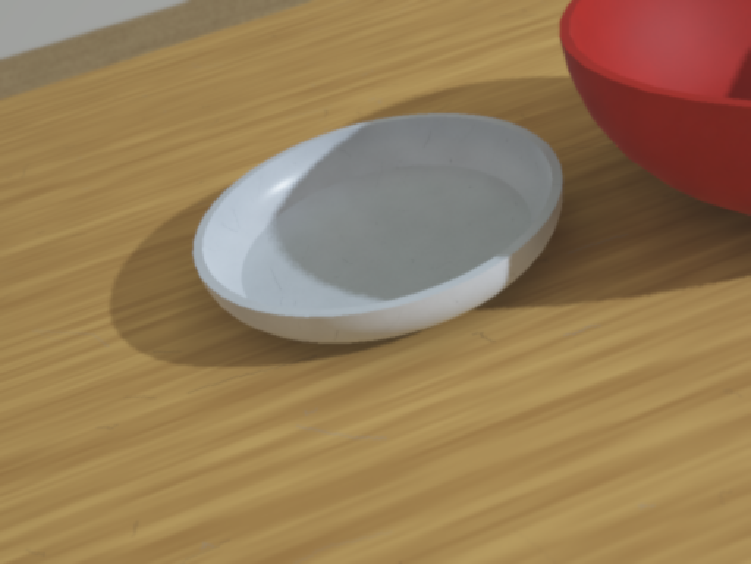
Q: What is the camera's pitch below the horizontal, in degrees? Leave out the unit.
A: 35
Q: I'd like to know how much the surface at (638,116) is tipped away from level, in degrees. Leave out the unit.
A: 81
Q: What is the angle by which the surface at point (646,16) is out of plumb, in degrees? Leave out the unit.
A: 21
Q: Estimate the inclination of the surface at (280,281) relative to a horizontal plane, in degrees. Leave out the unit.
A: 0
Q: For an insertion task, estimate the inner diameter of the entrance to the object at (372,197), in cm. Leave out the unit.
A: 11.3
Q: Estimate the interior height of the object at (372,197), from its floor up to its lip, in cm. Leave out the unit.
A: 1.6
